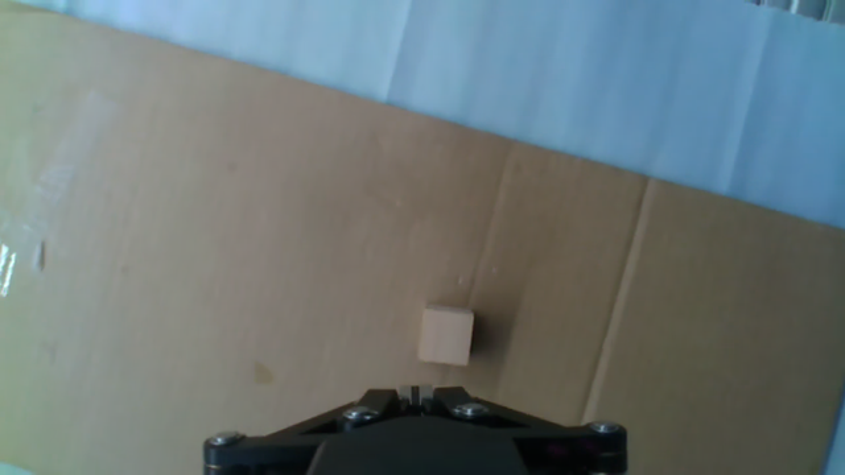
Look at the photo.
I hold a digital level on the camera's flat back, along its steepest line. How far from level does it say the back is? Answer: 2°
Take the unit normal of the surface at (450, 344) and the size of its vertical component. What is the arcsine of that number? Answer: 76°
